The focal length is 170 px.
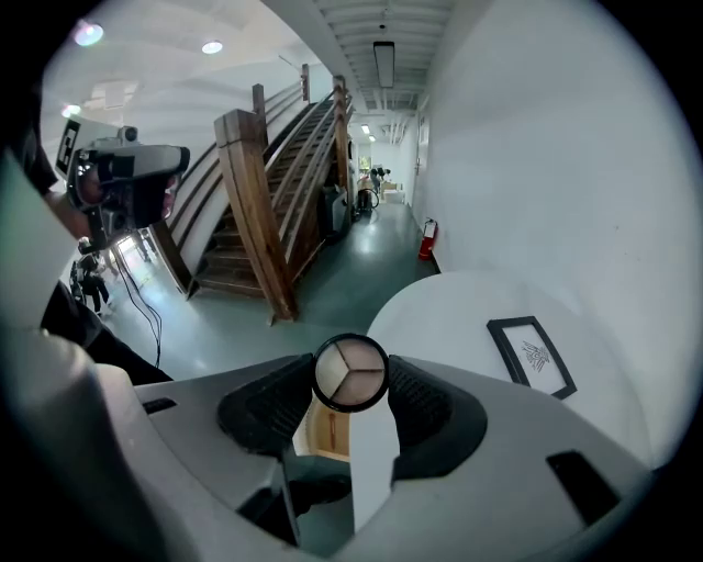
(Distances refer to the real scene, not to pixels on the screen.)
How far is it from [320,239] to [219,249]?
119.1cm

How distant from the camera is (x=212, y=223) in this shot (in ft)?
5.216

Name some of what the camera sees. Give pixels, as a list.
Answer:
- small round makeup pot (349, 371)

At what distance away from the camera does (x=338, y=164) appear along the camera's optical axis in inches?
87.68

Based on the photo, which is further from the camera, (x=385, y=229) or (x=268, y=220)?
(x=385, y=229)

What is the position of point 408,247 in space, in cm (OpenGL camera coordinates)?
(75.9, 37.7, -209.7)

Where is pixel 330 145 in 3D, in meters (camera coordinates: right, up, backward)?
(-0.275, 1.774, -1.898)

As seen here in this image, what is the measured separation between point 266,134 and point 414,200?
307.4 cm

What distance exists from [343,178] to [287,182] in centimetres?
163.7

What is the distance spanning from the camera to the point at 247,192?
646 millimetres

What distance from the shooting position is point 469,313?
24.9cm

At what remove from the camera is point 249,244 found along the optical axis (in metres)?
0.813

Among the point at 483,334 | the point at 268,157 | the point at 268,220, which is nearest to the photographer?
the point at 483,334

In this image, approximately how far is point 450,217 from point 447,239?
0.654 feet

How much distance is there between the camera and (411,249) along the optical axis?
2048mm

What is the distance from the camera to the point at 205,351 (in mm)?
932

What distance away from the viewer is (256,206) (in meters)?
0.697

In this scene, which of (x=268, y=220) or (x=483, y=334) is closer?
(x=483, y=334)
